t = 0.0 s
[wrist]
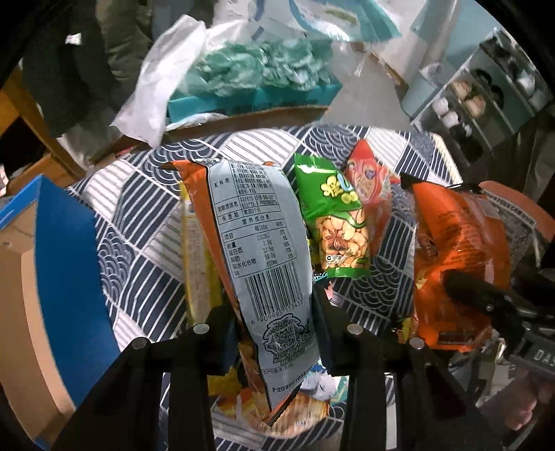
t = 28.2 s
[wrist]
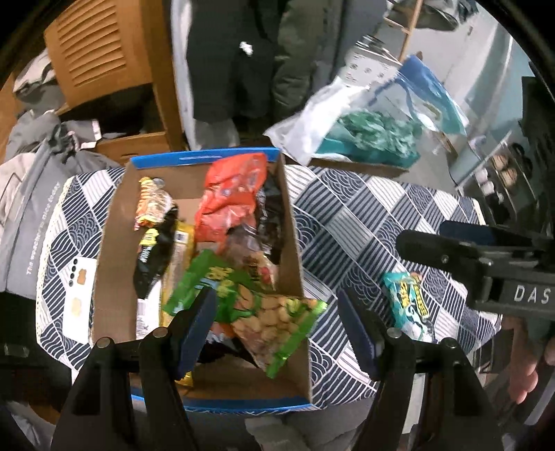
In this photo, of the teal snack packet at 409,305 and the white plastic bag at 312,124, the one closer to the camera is the teal snack packet.
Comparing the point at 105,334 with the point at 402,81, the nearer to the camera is the point at 105,334.
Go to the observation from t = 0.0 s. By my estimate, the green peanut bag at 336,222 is 0.190m from the camera.
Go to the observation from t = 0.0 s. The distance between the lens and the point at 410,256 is 0.269m.
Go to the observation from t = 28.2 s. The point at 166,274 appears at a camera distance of 0.229m.
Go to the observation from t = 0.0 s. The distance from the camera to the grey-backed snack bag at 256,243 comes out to 0.096m.
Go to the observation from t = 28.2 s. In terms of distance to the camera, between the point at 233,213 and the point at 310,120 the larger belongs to the point at 310,120.
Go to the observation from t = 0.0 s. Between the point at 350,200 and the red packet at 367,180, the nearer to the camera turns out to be the point at 350,200.
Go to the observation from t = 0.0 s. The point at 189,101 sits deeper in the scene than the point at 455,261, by 0.167m.
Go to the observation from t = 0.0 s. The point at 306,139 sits 0.259m from the camera.
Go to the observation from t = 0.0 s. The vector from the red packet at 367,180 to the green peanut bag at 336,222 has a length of 0.094m.
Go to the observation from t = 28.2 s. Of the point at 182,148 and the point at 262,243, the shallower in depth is the point at 262,243.
